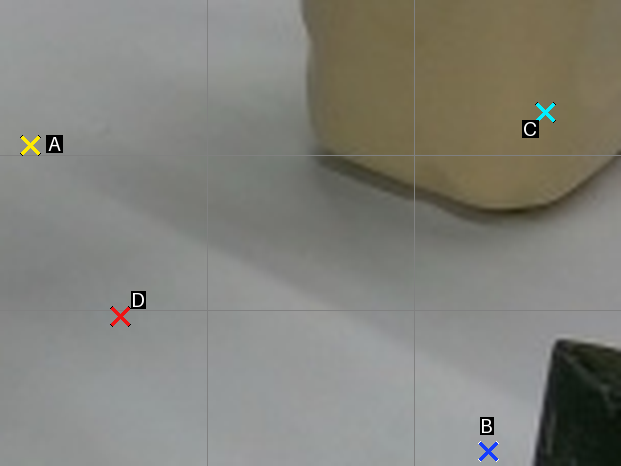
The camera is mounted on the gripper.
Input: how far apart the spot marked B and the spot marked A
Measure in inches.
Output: ~7.7 inches
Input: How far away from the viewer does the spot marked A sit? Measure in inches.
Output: ~12.1 inches
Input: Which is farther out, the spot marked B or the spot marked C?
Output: the spot marked C
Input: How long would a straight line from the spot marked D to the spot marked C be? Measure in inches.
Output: ~4.5 inches
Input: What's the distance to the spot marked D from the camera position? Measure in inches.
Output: ~8.9 inches
